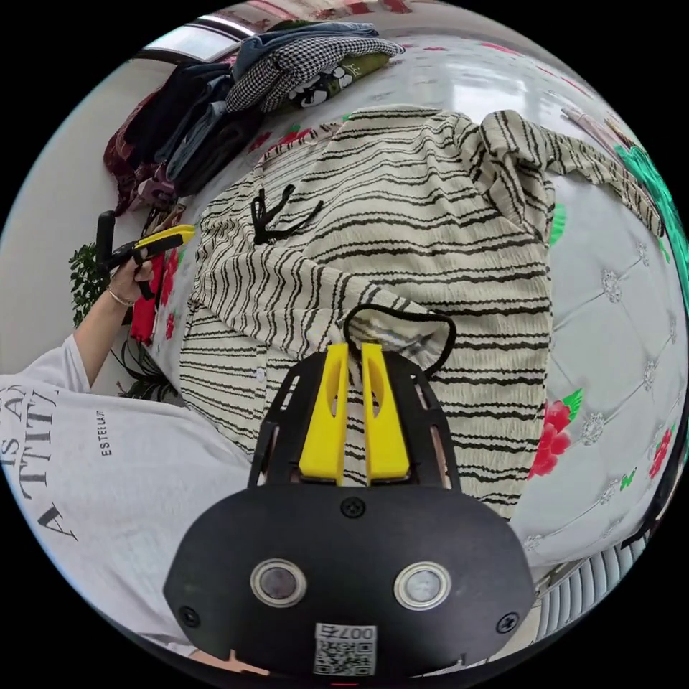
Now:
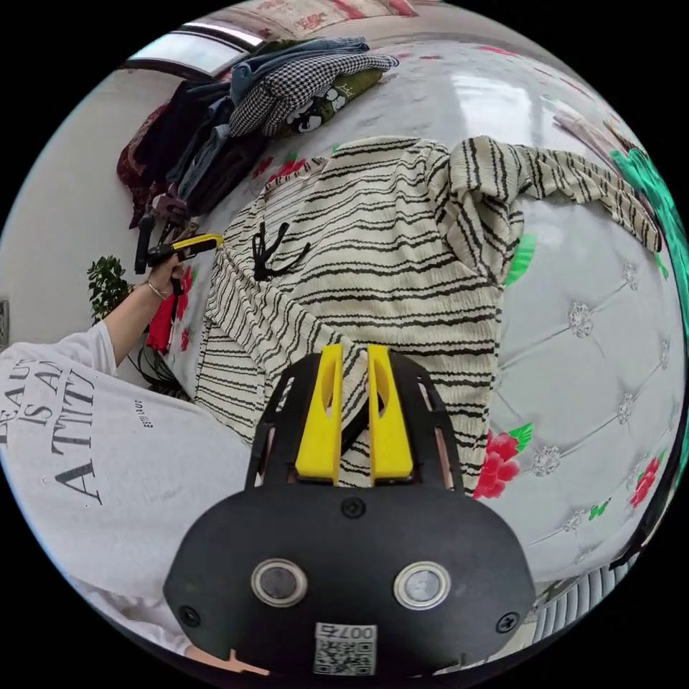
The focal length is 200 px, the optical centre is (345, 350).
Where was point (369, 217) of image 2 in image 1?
[396, 172]
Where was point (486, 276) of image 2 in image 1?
[533, 234]
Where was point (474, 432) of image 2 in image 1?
[535, 401]
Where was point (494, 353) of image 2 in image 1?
[550, 312]
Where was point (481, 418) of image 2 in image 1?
[542, 384]
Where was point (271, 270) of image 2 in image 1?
[275, 231]
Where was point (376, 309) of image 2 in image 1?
[415, 264]
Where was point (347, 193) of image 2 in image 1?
[365, 153]
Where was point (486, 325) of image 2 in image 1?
[540, 282]
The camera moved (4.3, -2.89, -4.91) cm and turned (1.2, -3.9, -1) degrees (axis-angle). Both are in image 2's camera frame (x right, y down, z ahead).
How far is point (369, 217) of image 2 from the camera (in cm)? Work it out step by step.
Same point in image 1: (396, 172)
Lens distortion: too large to triangulate
Depth: about 21.6 cm
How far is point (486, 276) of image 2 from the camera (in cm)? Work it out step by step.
Same point in image 1: (533, 234)
Lens distortion: too large to triangulate
Depth: about 15.0 cm
